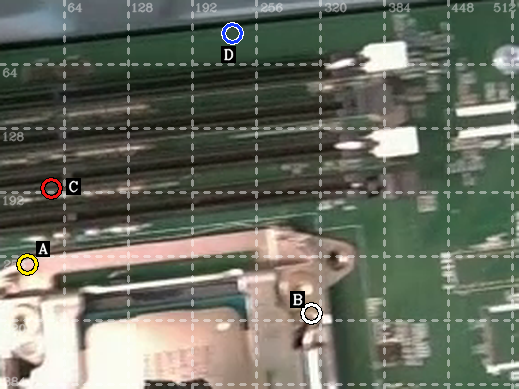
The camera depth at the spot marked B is 7.4 in.
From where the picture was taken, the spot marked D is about 7.2 in away.
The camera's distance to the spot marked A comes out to 7.0 in.
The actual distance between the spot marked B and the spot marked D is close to 2.9 in.
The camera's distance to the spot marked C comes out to 6.9 in.
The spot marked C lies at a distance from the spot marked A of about 0.8 in.
